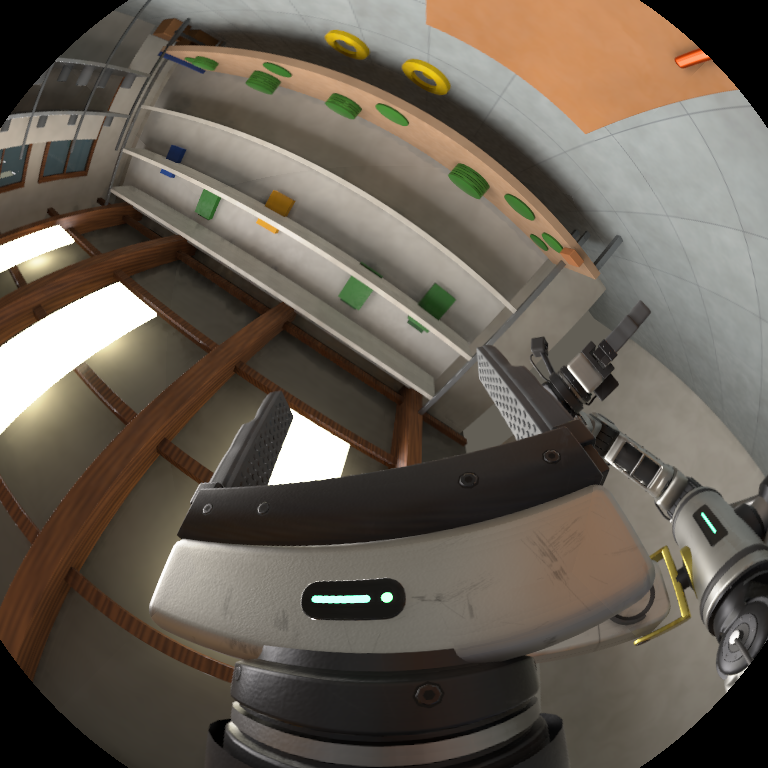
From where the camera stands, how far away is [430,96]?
1.559 m

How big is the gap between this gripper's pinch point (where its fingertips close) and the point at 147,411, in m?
1.893

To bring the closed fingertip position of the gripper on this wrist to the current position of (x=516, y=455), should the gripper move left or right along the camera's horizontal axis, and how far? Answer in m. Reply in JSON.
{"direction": "right", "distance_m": 0.034}

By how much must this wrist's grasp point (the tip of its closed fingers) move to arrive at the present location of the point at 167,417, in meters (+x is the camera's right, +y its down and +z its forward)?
(-1.375, 0.213, 1.235)

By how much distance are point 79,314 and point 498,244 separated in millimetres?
4152

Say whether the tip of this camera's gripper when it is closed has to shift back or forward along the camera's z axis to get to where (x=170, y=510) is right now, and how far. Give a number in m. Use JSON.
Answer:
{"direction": "forward", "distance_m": 1.150}

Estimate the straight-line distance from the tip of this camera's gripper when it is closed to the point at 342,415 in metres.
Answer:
2.940

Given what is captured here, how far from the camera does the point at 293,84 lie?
152.3 cm

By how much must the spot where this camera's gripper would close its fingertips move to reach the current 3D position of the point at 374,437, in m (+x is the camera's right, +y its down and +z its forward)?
(-0.105, 0.604, 2.948)

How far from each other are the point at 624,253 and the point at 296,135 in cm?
360.1

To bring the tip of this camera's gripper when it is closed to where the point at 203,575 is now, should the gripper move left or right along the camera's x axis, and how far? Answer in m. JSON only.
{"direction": "left", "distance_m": 0.039}

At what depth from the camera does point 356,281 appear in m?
2.953

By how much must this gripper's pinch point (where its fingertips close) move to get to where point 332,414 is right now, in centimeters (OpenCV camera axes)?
(-55.2, 32.8, 279.7)

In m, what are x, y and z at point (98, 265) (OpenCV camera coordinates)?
(-2.927, -1.215, 1.567)

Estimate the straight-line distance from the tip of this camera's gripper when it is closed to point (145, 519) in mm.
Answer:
1985

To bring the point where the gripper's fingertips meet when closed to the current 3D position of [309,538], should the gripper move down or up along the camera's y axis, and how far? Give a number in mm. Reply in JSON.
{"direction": "down", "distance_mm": 33}

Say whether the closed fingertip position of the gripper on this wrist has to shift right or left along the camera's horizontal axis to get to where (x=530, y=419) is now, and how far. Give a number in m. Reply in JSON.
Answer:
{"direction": "right", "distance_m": 0.053}

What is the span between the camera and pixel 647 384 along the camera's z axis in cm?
274.8

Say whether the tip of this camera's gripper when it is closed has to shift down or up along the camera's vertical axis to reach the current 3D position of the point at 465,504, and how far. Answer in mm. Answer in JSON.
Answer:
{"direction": "down", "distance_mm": 24}

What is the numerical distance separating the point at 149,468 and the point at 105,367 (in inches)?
40.61
